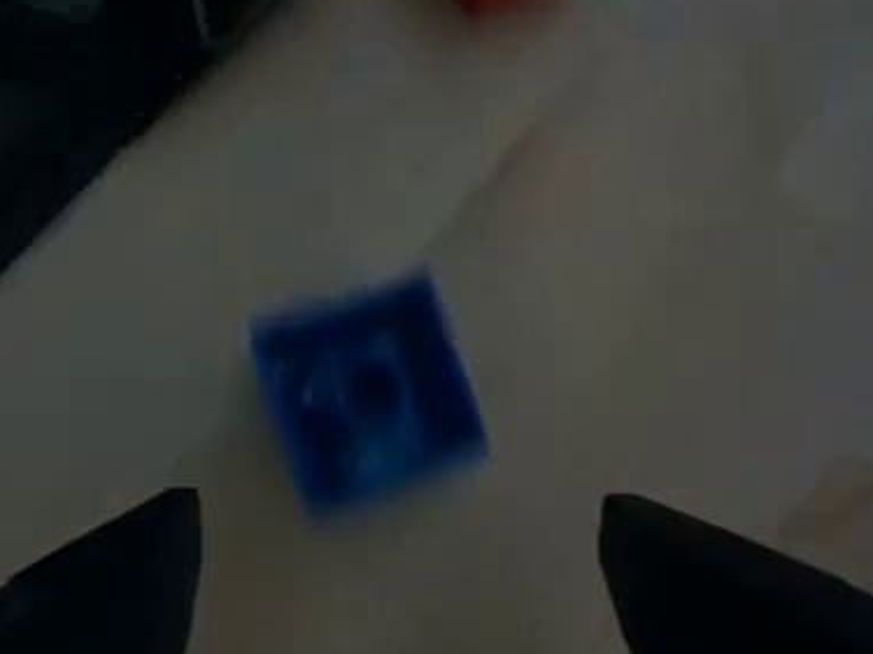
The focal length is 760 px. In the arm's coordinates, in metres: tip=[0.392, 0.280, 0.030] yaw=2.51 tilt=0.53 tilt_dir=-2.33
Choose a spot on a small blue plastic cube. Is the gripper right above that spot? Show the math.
Small blue plastic cube: pixel (371, 399)
Going straight down, the gripper lands at: (380, 517)
Error right in the picture ≈ -0.004 m
Error up in the picture ≈ 0.019 m
Picture right, in the arm's axes = (cos(yaw), sin(yaw)) = (cos(2.51), sin(2.51)) = (-0.807, 0.590)
Picture up, in the arm's axes = (-sin(yaw), cos(yaw)) = (-0.590, -0.807)
Move = error right * picture right + error up * picture up = -0.004 * (-0.807, 0.590) + 0.019 * (-0.590, -0.807) = (-0.008, -0.018) m
Goal = tip + move = (0.392, 0.280) + (-0.008, -0.018) = (0.384, 0.262) m
Distance to move = sqrt((-0.008)^2 + (-0.018)^2) = 0.01970 m
Lined up (within 0.02 m)? 0.01970 < 0.02, so yes
